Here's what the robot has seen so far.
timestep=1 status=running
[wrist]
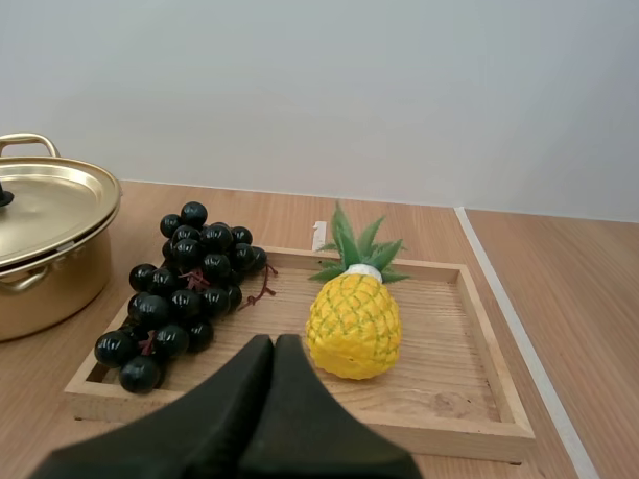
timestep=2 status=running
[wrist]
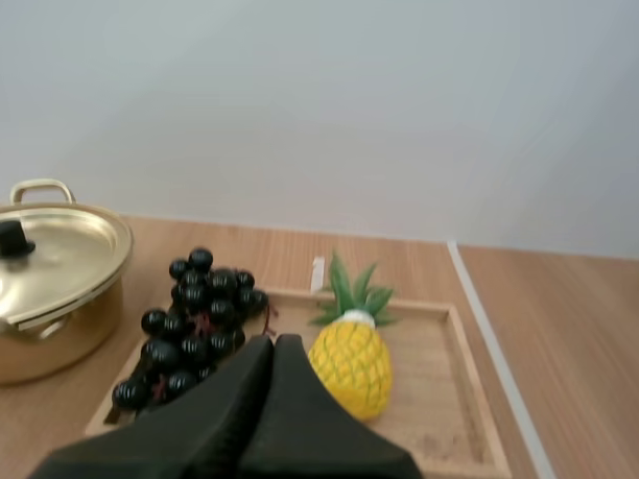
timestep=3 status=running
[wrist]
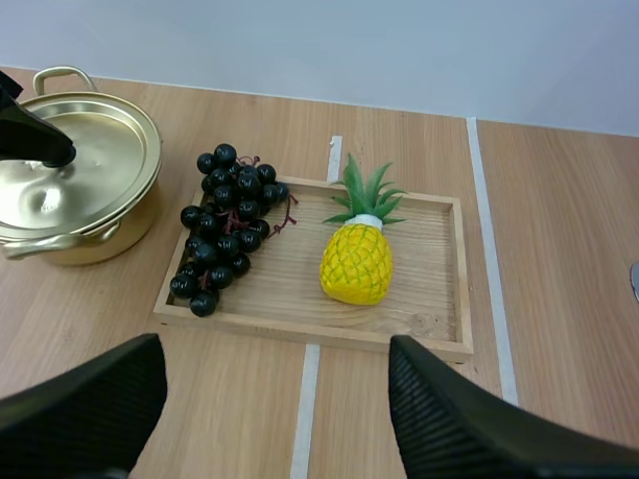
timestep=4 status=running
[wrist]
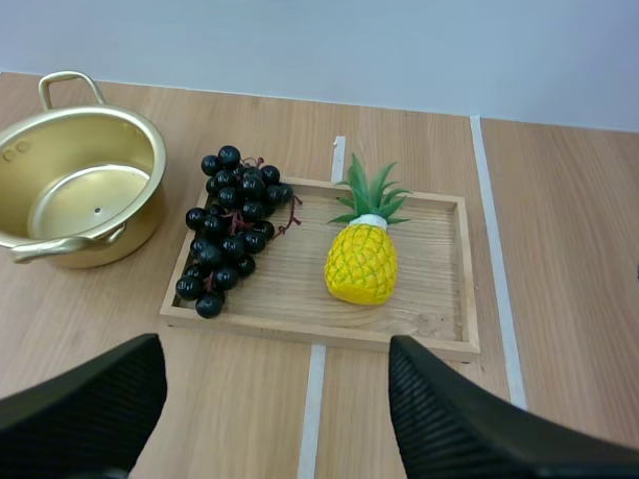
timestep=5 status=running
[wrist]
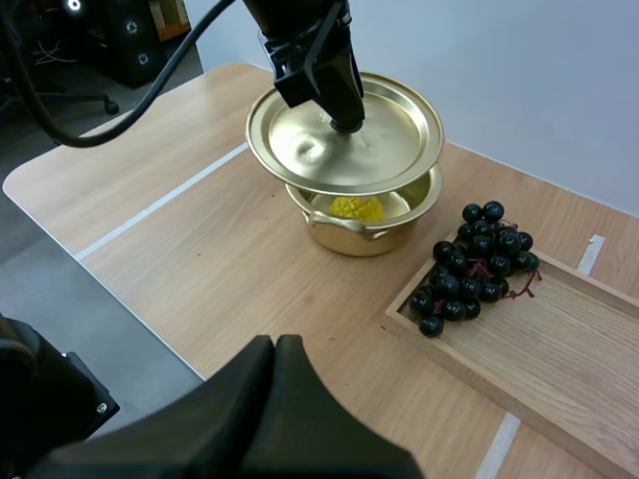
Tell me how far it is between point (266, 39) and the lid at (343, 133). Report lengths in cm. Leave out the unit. 10.8
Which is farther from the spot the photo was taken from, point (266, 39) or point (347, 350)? point (347, 350)
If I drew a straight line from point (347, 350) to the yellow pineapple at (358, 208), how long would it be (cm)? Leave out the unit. 13.9
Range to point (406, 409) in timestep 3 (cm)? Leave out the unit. 9.6
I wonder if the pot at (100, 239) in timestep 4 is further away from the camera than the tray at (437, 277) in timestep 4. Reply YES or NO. NO
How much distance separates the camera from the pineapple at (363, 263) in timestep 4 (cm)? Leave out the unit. 31.1
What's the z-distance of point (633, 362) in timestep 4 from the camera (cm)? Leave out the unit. 34.1
